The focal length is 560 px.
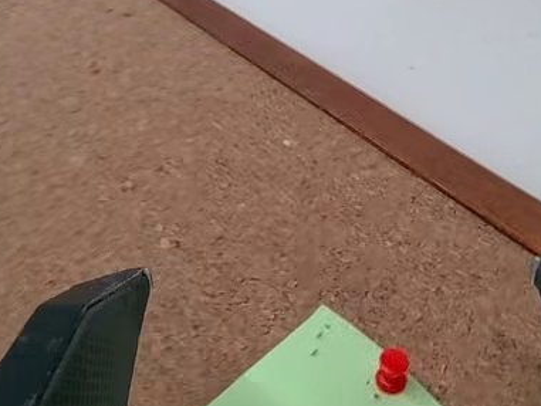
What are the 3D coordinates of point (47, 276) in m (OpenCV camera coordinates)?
(-0.065, 0.021, 0.164)

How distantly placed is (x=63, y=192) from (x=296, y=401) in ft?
0.345

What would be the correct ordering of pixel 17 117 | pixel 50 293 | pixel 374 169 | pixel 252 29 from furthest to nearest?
pixel 252 29
pixel 17 117
pixel 374 169
pixel 50 293

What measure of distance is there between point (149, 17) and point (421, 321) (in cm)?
19.1

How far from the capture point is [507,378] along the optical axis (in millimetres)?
135

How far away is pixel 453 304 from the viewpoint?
15.1 centimetres

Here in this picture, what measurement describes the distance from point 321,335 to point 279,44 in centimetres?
13.8

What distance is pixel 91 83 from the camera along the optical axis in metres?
0.230

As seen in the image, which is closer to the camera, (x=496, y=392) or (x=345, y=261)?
(x=496, y=392)

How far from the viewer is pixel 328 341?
0.145m

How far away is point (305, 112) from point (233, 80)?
36mm

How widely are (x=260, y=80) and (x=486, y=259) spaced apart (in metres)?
0.114

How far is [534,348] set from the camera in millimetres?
140

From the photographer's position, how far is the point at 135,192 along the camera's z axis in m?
0.186

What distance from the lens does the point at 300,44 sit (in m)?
0.248

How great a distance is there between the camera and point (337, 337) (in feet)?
0.476

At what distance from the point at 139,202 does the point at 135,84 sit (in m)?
0.066

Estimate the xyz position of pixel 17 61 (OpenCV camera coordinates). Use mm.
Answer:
(-108, -60, 244)

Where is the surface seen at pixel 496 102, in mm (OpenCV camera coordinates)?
(88, -39, 215)

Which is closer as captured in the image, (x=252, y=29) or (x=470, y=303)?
(x=470, y=303)

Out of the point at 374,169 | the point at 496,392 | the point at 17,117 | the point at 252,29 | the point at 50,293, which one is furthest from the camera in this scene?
the point at 252,29

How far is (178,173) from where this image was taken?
19.1 cm
